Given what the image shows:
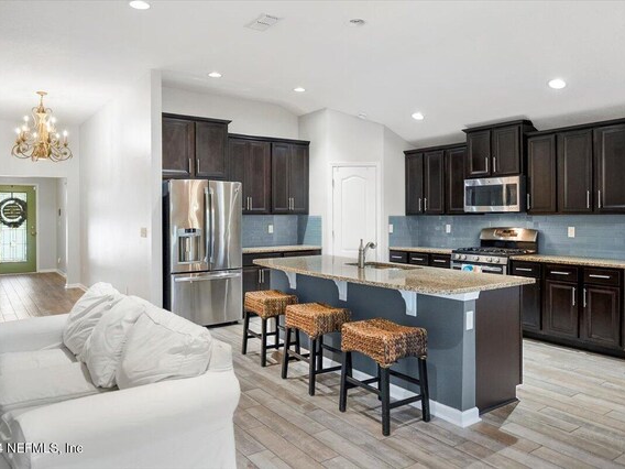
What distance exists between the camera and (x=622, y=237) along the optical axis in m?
5.13

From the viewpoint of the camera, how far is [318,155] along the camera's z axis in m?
7.14

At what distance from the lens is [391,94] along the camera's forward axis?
19.3ft

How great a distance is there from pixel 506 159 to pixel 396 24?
2.46 meters

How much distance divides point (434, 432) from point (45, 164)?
27.4ft

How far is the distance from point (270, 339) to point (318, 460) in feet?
8.74

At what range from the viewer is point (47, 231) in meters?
12.1

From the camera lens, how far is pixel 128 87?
6.18 m

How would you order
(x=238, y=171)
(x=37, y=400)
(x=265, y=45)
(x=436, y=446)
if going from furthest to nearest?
(x=238, y=171) → (x=265, y=45) → (x=436, y=446) → (x=37, y=400)

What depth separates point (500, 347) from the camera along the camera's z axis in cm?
342

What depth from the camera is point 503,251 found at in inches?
227

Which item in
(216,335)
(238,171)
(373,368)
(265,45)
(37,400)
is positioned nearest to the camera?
(37,400)

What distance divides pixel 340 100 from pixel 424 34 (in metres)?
2.22

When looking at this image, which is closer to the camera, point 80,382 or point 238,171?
point 80,382

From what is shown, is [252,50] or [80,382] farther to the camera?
[252,50]

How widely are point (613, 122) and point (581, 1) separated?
70.2 inches

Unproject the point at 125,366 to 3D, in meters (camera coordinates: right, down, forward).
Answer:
(-0.88, 0.62, 2.33)

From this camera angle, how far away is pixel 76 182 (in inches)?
361

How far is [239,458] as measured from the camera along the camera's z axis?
8.99 ft

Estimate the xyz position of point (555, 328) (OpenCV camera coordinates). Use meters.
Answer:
(2.52, 0.98, 5.13)

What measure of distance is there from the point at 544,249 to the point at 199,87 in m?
4.65

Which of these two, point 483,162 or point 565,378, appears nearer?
point 565,378

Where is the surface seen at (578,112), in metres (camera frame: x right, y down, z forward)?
(2.81, -1.28, 5.21)
